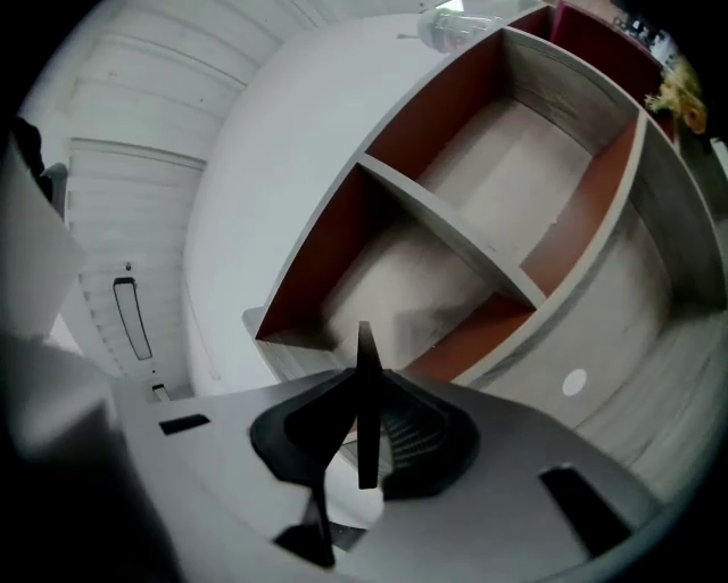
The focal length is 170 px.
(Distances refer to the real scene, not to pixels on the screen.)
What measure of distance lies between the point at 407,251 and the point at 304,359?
263mm

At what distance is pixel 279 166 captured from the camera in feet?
1.298

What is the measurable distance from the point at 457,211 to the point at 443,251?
0.064 meters

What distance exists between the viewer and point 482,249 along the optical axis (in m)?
0.110

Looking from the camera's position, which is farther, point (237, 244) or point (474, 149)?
point (237, 244)

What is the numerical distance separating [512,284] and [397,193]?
0.438 feet

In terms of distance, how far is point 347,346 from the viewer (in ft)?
1.096

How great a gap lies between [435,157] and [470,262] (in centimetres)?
18.3

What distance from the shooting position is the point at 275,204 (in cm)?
40.6

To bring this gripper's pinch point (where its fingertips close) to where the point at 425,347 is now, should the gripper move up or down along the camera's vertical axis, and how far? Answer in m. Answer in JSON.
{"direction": "down", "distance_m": 0.044}

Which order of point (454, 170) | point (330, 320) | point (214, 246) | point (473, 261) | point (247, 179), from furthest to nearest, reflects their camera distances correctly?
point (214, 246) → point (247, 179) → point (330, 320) → point (454, 170) → point (473, 261)

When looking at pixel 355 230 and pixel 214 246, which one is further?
pixel 214 246

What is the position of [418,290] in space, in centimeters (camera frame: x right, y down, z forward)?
(7.9, 0.3, 26.5)

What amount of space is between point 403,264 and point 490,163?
0.214 metres

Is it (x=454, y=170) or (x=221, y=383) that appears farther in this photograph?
(x=221, y=383)

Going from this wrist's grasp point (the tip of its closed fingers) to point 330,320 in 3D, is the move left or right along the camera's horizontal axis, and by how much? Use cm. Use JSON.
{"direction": "left", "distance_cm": 7.1}

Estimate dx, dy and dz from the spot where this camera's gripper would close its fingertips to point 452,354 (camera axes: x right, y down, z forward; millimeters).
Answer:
(99, 19, 65)

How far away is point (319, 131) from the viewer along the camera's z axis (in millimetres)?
326

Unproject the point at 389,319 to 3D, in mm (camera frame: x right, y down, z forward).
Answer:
(37, 53, 290)

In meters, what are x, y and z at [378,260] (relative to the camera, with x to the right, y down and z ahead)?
(0.017, -0.049, 0.290)

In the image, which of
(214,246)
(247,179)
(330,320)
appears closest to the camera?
(330,320)

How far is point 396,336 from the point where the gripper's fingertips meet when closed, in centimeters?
19.1

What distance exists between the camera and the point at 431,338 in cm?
26.1

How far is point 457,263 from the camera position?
0.235 meters

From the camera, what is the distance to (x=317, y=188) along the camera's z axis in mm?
337

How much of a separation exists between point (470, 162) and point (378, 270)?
0.231 metres

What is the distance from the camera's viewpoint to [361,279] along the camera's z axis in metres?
0.308
